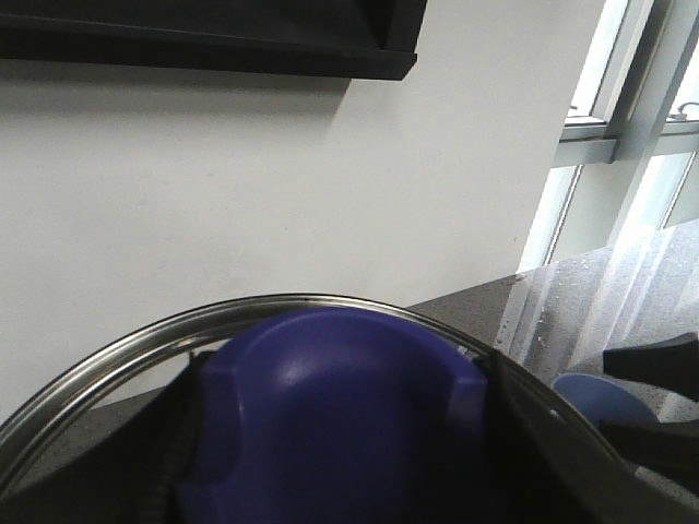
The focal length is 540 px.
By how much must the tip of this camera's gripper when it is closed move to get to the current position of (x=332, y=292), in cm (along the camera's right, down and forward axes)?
(-1.9, 2.5, 48.2)

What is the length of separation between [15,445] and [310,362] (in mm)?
53

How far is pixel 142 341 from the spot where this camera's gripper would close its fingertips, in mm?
80

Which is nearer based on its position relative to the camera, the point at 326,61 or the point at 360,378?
the point at 360,378

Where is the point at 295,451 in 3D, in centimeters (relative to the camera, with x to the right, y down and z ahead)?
(-1.0, 3.9, 9.9)

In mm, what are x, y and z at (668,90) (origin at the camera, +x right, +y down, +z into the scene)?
(827, -390, 1411)

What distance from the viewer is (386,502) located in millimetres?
97

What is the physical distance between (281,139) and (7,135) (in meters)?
0.202

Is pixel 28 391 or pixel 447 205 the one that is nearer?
pixel 28 391

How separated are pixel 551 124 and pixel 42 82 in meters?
0.590

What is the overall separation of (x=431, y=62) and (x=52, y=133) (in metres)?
0.346

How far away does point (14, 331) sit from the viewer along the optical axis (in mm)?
407

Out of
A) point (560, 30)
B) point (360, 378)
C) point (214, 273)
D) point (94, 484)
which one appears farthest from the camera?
point (560, 30)

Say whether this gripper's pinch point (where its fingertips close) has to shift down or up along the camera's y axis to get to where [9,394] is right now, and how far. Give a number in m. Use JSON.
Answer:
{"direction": "down", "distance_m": 0.088}

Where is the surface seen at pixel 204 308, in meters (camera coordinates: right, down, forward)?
(-0.048, 0.023, 0.179)

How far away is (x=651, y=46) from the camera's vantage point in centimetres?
140.1

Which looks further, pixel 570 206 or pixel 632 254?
pixel 570 206

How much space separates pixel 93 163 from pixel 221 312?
0.261m

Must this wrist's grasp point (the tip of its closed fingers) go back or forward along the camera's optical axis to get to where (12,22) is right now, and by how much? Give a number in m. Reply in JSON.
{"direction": "forward", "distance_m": 0.153}

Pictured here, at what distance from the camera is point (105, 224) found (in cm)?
41.1

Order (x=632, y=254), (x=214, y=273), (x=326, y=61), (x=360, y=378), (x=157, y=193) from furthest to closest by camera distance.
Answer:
(x=632, y=254), (x=214, y=273), (x=157, y=193), (x=326, y=61), (x=360, y=378)

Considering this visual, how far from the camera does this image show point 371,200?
1.877ft

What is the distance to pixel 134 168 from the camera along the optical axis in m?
0.404

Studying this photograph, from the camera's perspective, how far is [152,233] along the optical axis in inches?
17.19

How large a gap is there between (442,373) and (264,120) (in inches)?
14.94

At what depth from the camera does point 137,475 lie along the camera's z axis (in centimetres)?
8.0

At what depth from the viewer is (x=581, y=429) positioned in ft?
0.334
